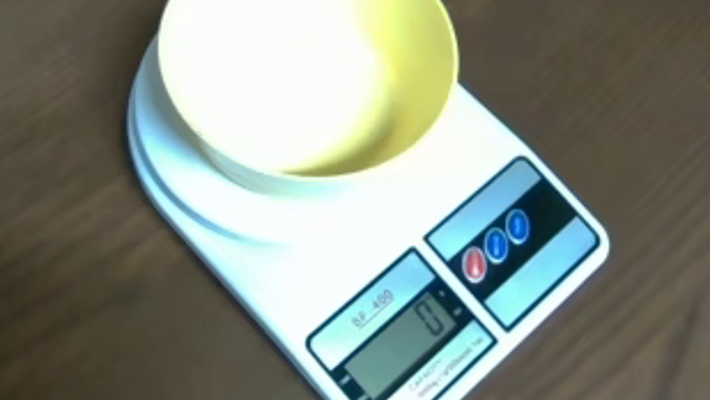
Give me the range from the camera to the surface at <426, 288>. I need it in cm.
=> It's 33.6 centimetres away.
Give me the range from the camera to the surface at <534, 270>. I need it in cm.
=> It's 35.2 centimetres away.
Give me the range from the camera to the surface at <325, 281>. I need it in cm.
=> It's 32.5 centimetres away.
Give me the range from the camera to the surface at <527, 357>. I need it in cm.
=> It's 35.0 centimetres away.
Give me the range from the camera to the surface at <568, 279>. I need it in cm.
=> It's 35.5 centimetres away.
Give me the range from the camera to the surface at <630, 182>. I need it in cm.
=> It's 40.2 centimetres away.
